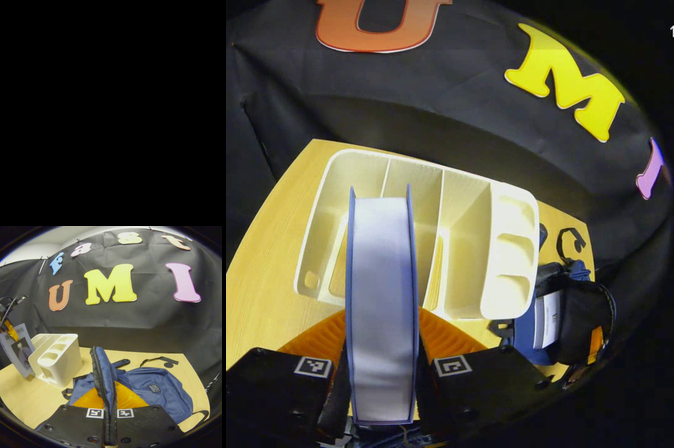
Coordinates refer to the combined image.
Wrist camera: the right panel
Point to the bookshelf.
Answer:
(423, 236)

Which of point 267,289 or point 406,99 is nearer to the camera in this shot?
point 267,289

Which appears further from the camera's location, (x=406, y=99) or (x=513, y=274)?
(x=406, y=99)

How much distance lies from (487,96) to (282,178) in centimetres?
55.7

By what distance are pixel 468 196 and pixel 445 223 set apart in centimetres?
10.5

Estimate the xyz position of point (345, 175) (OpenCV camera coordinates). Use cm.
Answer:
(-15.7, -8.9, 27.1)

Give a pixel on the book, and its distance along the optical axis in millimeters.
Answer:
(381,298), 103 millimeters

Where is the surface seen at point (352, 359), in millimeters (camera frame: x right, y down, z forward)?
(-44, 86, 75)

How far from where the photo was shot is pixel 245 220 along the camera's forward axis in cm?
50.0

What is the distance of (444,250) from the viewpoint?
41.7 centimetres

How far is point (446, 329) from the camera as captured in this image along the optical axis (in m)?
0.108

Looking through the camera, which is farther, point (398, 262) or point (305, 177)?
point (305, 177)

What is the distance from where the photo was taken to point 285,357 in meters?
0.044

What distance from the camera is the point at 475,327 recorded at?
1.214 feet

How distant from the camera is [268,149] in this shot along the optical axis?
44.5 cm

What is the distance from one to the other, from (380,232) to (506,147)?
1.589 ft

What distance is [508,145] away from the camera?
48.6 centimetres

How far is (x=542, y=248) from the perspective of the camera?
566 millimetres

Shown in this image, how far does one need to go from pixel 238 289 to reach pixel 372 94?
1.898ft
